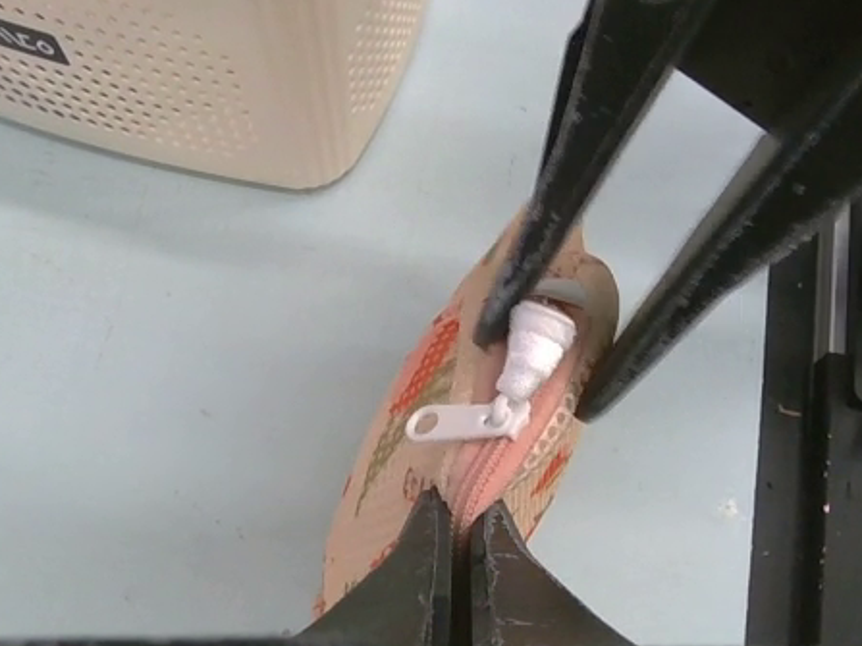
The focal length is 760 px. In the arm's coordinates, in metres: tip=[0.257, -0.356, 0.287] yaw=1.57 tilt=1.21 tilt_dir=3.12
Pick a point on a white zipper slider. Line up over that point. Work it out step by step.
White zipper slider: pixel (538, 336)
Spot straight below the gripper: (462, 508)
Gap right in the picture ≈ 0.014 m
Gap up in the picture ≈ 0.028 m
Picture right, in the arm's axes = (cos(yaw), sin(yaw)) = (cos(1.57), sin(1.57)) = (0.001, 1.000)
Picture up, in the arm's axes = (-sin(yaw), cos(yaw)) = (-1.000, 0.001)
Move = gap right · picture right + gap up · picture up = 0.014 · (0.001, 1.000) + 0.028 · (-1.000, 0.001) = (-0.028, 0.014) m
Goal = tip + move = (0.257, -0.356) + (-0.028, 0.014) = (0.229, -0.342) m
Length of the move = √((-0.028)² + 0.014²) = 0.031 m
Lined up already (within 0.02 m)? 0.031 ≥ 0.02, so no
